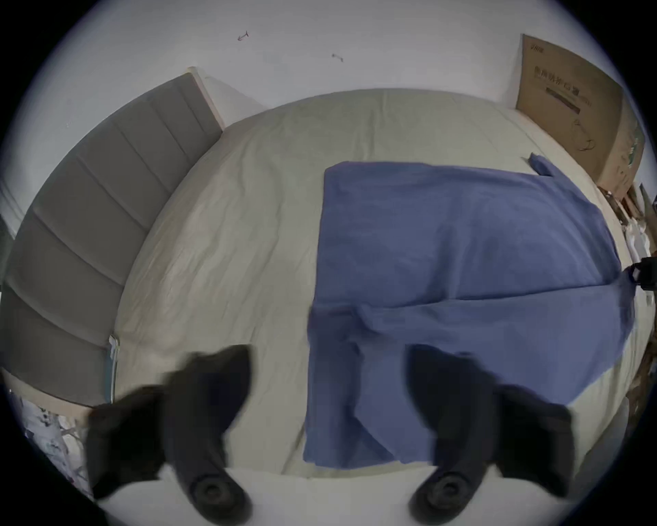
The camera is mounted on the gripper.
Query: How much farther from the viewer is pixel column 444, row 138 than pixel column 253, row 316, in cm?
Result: ~10.1 centimeters
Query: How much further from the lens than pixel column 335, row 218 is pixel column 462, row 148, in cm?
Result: ~3.6 centimeters
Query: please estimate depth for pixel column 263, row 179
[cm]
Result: ~32.1 centimeters
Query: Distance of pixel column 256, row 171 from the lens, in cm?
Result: ~34.5 centimeters
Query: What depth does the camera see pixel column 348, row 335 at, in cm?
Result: ~16.7 centimeters
